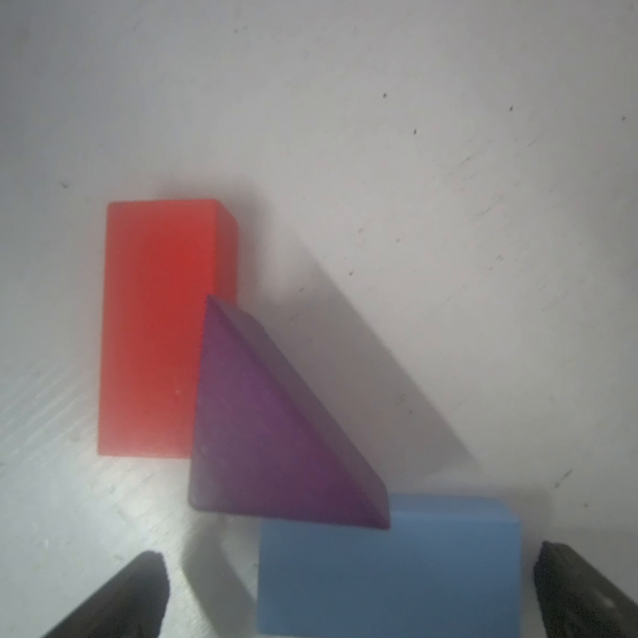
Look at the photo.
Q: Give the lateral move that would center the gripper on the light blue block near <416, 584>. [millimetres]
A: Right by 19 mm.
